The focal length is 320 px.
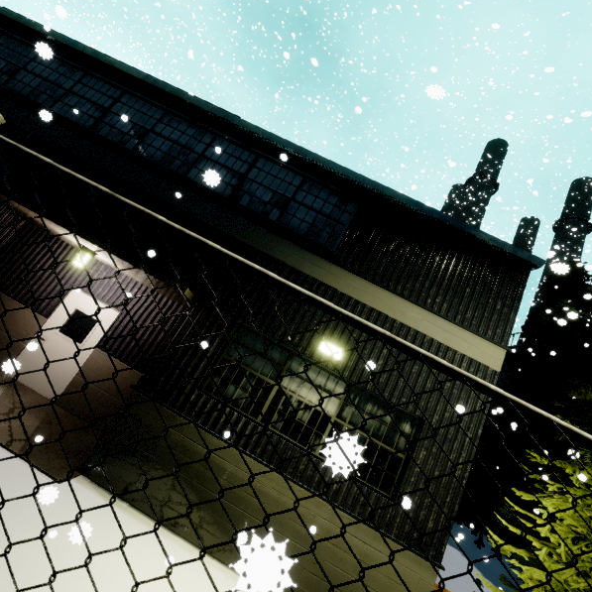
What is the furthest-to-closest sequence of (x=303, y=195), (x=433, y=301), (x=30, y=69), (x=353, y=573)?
(x=30, y=69)
(x=303, y=195)
(x=433, y=301)
(x=353, y=573)

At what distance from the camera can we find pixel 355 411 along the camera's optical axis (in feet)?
19.7

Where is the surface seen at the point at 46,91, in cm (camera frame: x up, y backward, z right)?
(510, -791, -621)

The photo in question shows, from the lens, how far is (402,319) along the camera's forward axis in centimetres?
641

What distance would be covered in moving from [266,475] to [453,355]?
4.15 metres

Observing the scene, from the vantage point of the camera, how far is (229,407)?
5859mm

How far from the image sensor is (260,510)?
5.36 m

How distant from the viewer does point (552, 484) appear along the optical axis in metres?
8.37

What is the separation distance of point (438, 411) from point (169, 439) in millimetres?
4902

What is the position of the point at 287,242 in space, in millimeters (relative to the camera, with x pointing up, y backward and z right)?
(1160, -6808, -181)

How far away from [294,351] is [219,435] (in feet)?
6.49

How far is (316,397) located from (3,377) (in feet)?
24.0

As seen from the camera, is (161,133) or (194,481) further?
(161,133)

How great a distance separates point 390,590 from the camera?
511cm

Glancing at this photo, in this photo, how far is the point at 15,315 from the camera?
8122mm

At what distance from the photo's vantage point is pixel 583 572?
6.94 metres

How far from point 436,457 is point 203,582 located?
4137mm

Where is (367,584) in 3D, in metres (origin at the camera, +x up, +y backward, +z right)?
(-4.59, -5.12, 1.14)

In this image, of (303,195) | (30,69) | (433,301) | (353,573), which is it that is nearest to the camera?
(353,573)

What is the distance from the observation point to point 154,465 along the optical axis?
549cm

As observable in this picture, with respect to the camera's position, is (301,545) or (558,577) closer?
(301,545)

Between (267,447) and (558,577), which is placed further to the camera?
(558,577)

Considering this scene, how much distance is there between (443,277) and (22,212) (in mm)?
9650
